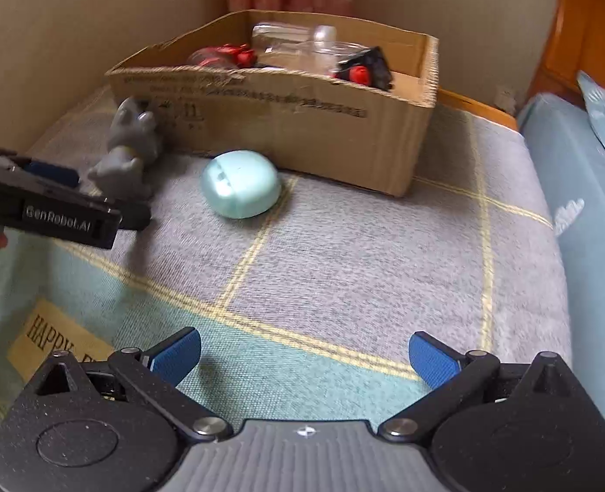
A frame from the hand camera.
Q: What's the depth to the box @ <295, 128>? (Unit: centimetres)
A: about 20.5 cm
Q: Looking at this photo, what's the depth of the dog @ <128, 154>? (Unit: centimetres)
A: about 20.1 cm
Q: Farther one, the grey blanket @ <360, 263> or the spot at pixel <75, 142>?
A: the spot at pixel <75, 142>
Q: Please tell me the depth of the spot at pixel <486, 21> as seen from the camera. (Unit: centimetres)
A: about 84.7 cm
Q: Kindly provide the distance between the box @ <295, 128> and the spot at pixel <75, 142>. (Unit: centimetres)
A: about 24.7 cm
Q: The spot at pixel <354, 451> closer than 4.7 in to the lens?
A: yes
